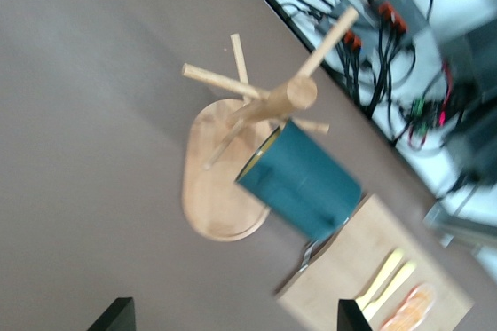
(1) From the camera's view, does the cutting board at <220, 209> sit left or right of the gripper?
Solution: left
(2) Toward the cutting board at <220, 209>: does the cup go closer to the camera or farther from the camera?
Solution: farther
(3) From the cup, is the gripper toward the right or left edge of the image?
Solution: left
(4) Should the gripper move up or down in the image if it needs to get closer to the cup?
Solution: up
